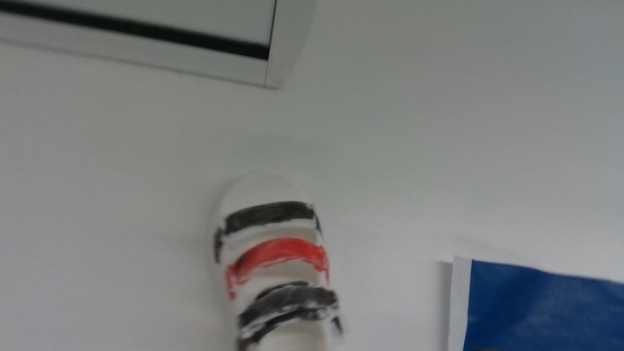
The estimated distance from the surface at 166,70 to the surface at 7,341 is 0.162 metres.
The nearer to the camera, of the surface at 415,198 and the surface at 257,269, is the surface at 257,269.
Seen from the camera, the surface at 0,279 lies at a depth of 0.266 metres.
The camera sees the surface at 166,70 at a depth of 0.289 metres.
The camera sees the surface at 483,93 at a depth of 0.301 metres.
